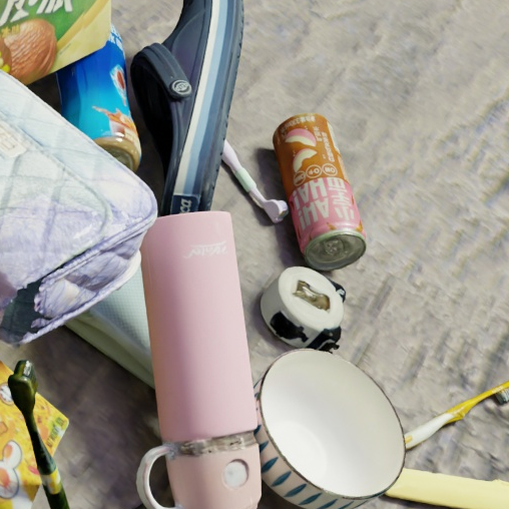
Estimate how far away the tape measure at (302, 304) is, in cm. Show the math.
Edge pixels: (259, 308), (344, 308)
Physical size ~ 7.0 cm
Apparent size = 344 - 259 = 85 px
Focal length ~ 920 px
Depth = focal length * physical size / apparent size = 920 * 7.0 / 85 = 75.8 cm
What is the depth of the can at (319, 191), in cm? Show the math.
Edge pixels: (298, 114), (338, 269)
Physical size ~ 14.6 cm
Apparent size = sqrt((338 - 298)**2 + (269 - 114)**2) = 160 px
Depth = focal length * physical size / apparent size = 920 * 14.6 / 160 = 84.0 cm
